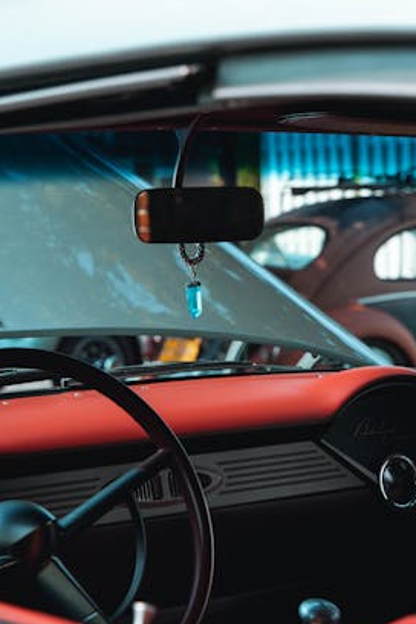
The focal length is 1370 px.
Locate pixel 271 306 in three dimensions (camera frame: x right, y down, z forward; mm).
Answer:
(159, -13, 3422)

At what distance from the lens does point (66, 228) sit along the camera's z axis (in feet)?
9.05

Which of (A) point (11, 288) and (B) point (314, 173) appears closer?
(A) point (11, 288)

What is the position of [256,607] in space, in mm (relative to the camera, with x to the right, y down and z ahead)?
(107, 657, 2997)

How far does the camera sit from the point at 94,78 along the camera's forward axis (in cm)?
123

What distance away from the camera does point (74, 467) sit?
9.69 feet

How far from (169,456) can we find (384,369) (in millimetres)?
1150

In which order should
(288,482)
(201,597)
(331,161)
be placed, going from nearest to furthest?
(201,597), (288,482), (331,161)

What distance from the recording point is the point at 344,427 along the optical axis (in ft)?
10.8

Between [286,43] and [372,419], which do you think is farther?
[372,419]

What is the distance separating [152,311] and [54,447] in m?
0.38

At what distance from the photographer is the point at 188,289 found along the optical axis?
242 centimetres

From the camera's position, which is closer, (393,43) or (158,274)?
(393,43)

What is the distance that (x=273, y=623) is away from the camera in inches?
118

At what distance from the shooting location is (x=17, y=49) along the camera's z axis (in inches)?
50.3

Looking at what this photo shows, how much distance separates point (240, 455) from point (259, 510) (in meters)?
0.14

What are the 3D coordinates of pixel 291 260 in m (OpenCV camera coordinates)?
(0.67, -0.41, 10.94)

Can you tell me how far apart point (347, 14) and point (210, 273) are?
7.29 feet

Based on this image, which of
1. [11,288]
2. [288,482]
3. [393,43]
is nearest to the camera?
[393,43]

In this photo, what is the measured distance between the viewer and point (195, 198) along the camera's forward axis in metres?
2.06

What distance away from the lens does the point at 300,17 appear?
107 centimetres

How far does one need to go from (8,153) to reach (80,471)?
95cm

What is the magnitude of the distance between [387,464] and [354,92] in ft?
7.22
